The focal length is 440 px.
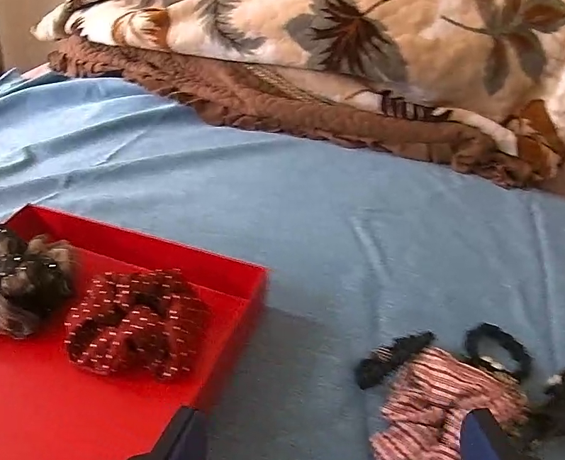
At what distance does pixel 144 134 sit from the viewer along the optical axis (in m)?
0.537

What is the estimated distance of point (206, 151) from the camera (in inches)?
19.15

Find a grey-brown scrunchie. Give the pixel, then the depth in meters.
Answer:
[10,290], 0.253 meters

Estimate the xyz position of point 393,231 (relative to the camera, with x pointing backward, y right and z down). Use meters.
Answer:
(-0.388, 0.100, 0.001)

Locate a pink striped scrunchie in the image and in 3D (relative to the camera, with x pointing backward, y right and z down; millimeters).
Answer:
(427,425), at (-206, 77, 103)

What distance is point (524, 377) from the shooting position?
0.256 metres

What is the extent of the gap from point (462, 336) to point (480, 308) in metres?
0.036

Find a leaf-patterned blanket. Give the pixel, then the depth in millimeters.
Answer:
[341, 21], 450 millimeters

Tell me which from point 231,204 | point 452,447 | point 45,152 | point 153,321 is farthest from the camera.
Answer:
point 45,152

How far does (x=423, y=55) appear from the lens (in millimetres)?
439

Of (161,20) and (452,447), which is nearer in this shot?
(452,447)

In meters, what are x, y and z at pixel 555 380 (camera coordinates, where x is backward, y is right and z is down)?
(-0.255, 0.196, 0.103)

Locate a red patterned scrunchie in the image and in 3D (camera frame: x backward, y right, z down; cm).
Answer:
[136,321], at (-24.8, -8.9, 5.2)

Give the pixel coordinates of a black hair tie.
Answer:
[498, 346]

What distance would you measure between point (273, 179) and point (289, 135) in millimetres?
124

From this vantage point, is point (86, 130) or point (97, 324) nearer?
point (97, 324)

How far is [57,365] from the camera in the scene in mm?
253

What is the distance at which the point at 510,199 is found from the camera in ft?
1.501

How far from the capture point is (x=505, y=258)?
36.6 cm

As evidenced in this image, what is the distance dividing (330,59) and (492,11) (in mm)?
192

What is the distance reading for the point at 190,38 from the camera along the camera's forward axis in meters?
0.518

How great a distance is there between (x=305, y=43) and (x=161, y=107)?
212mm
